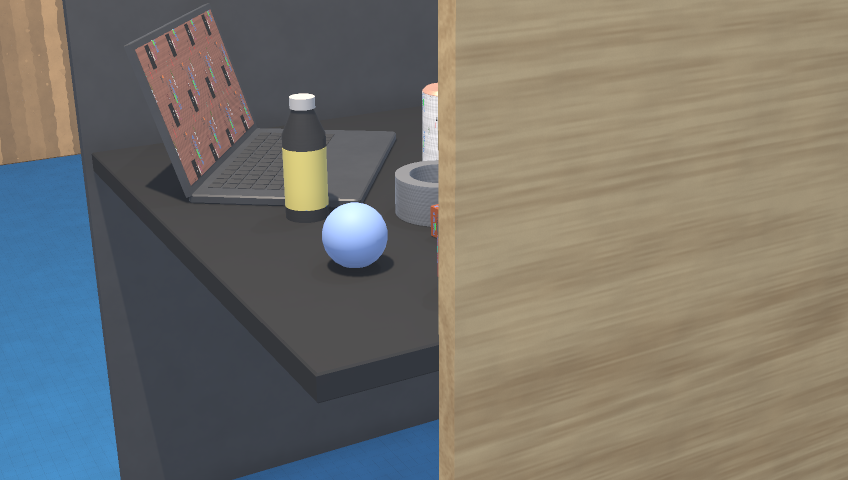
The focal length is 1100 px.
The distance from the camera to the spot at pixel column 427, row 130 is 4.7 ft.
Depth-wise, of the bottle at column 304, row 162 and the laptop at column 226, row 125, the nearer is the bottle.
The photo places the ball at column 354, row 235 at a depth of 3.7 ft.
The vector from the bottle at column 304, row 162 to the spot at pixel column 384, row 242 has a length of 0.6 ft.
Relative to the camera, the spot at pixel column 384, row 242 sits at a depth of 3.8 ft.
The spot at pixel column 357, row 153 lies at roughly 5.0 ft from the camera.
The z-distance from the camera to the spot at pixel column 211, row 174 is 4.7 ft.
